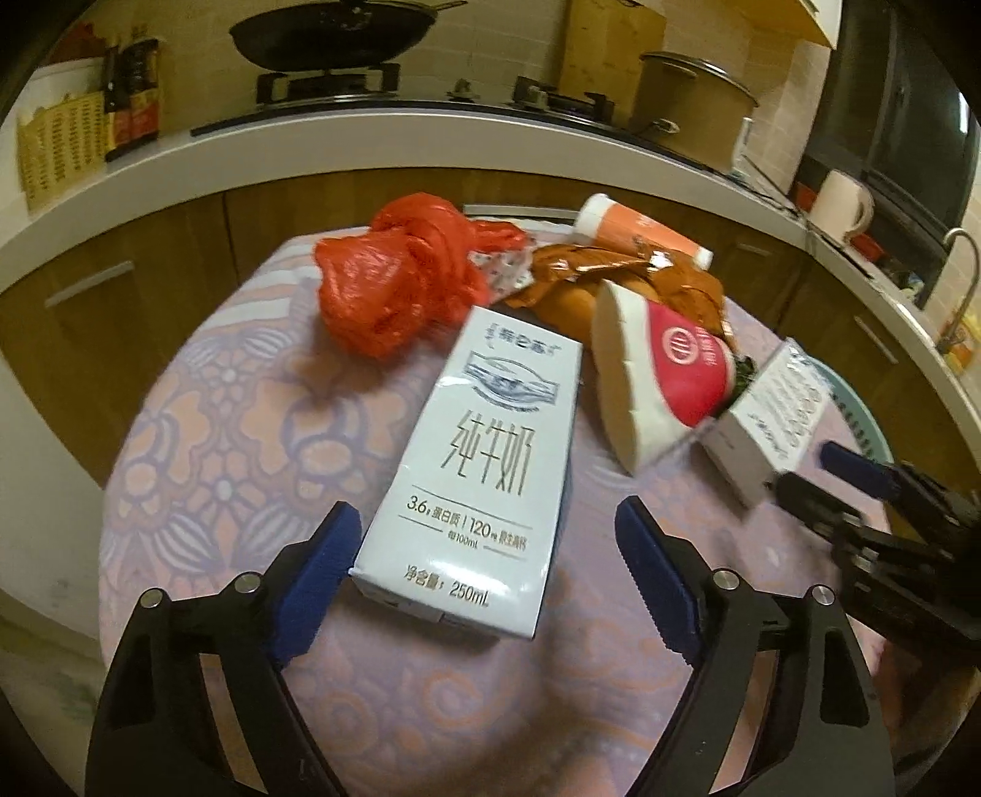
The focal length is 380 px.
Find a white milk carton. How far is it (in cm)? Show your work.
Location: (484, 454)
Endpoints: (405, 448), (564, 501)
Apparent size = √((564 − 405)² + (501 − 448)²) = 168 px
Real size ≈ 5.2 cm
Depth = focal length × real size ÷ apparent size = 380 × 5.2 ÷ 168 = 11.8 cm
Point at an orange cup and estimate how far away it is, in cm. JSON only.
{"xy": [637, 230], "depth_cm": 27.3}
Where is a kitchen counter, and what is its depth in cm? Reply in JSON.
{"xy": [368, 135], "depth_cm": 23.3}
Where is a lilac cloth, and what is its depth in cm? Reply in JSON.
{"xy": [202, 441], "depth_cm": 13.4}
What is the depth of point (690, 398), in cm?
17.2
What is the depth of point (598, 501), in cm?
15.9
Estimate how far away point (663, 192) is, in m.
0.374
